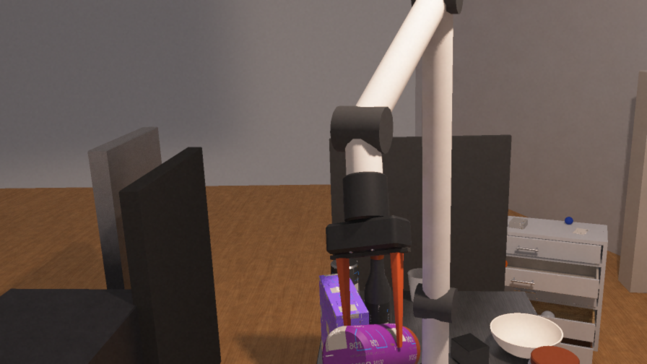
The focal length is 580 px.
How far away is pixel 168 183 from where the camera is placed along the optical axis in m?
2.15

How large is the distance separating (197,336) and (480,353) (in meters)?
1.54

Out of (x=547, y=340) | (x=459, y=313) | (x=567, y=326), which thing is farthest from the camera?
(x=567, y=326)

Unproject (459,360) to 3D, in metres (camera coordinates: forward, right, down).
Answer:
(1.254, 0.292, 0.382)

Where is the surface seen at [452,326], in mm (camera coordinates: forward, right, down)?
(1413, 312, 348)

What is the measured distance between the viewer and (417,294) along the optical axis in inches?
43.91

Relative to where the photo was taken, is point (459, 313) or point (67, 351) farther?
point (67, 351)

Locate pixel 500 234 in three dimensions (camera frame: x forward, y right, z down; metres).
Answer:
(1.839, 0.557, 0.165)

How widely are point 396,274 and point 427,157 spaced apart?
0.32 meters

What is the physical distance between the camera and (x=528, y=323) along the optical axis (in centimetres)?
134.9

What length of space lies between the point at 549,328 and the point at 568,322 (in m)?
1.52

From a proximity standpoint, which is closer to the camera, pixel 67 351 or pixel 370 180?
pixel 370 180

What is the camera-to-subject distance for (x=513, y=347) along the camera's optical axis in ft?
4.04

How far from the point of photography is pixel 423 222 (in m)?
1.08

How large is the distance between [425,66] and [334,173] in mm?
875

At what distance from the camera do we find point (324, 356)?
727 mm

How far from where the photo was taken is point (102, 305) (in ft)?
6.54

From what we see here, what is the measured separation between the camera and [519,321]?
1.35 meters

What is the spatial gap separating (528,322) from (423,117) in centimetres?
62.4

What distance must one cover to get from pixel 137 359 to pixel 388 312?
3.545 ft

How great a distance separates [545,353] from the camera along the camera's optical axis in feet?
3.38

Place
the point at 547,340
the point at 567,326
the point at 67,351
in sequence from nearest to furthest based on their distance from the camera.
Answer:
the point at 547,340 → the point at 67,351 → the point at 567,326

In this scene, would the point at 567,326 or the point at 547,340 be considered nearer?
the point at 547,340
